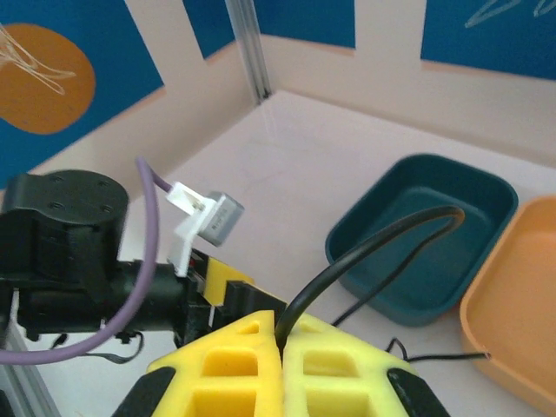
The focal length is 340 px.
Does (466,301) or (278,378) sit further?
(466,301)

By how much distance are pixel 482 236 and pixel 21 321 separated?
1.668 ft

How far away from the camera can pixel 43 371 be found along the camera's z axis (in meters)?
0.461

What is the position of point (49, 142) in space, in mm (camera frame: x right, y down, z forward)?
(-382, -112, 569)

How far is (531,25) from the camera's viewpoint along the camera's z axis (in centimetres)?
43.6

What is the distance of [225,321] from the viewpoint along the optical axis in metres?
0.248

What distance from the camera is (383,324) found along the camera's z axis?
41.4 centimetres

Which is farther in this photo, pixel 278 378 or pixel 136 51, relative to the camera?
pixel 136 51

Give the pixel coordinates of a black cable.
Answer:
[391, 233]

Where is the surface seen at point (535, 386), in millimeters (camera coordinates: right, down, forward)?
(223, 153, 291)

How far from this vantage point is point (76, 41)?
21.37 inches

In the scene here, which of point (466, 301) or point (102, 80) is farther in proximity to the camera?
point (102, 80)

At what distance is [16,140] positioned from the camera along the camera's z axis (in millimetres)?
533

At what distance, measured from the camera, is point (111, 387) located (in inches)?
16.81

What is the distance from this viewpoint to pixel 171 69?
26.90 inches

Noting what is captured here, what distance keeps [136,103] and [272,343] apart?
0.683 m

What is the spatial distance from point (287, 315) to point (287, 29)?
74.2 centimetres

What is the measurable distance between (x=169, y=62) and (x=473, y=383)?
2.324 feet
